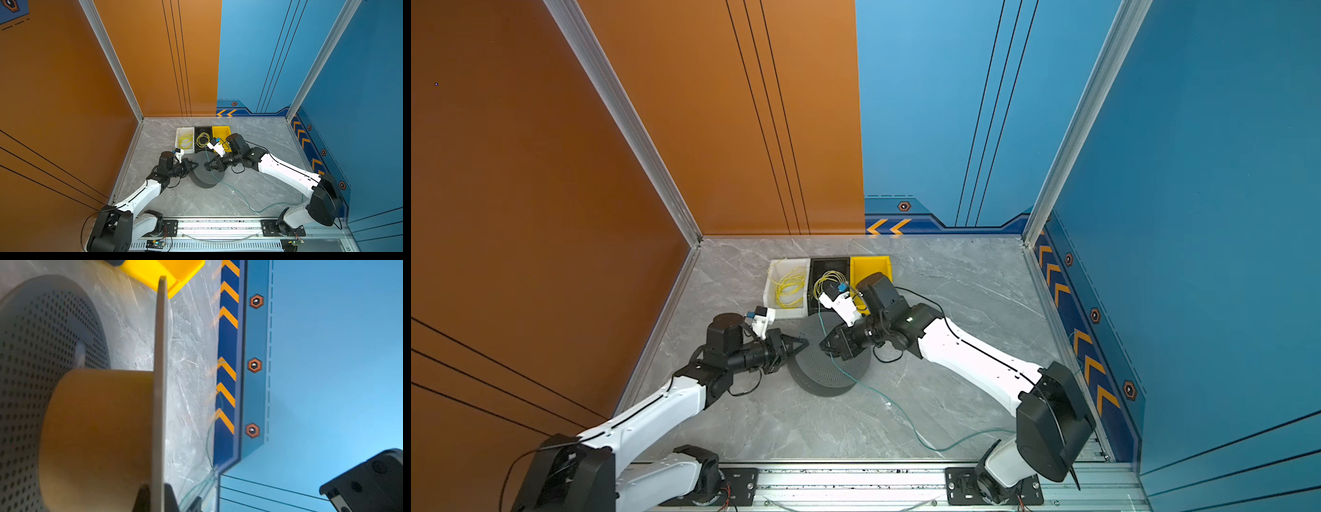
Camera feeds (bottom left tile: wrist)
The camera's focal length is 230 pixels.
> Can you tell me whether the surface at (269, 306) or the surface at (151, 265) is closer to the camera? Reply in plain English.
The surface at (151, 265) is closer.
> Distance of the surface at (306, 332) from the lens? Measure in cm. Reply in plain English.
It's about 76.5 cm away.
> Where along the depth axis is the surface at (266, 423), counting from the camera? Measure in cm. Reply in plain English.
Estimated at 80.2 cm.
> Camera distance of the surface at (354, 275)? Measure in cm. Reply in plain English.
72.9 cm.
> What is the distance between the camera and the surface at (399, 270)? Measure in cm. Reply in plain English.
Roughly 70.3 cm.
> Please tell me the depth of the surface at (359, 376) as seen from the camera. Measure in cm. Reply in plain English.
About 73.6 cm from the camera.
